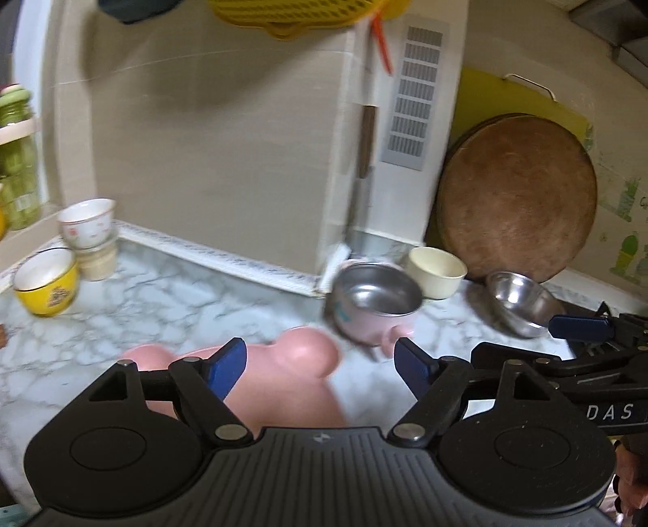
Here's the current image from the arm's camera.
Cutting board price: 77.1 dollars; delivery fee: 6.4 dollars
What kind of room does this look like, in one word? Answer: Kitchen
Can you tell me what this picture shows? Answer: A black gripper reaches over a marble-patterned counter with a pink plate, several cups and bowls, and a round wooden board leaning against the wall.
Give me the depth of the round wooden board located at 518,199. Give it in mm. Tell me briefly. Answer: Maybe 479 millimeters.
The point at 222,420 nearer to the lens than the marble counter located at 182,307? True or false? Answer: true
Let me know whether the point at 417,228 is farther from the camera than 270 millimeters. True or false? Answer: true
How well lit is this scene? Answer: Fairly bright, with soft shadows
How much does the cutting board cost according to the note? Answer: The cutting board costs 77.1 dollars.
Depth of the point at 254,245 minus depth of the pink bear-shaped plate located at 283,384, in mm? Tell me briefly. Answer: About 122 millimeters further away.
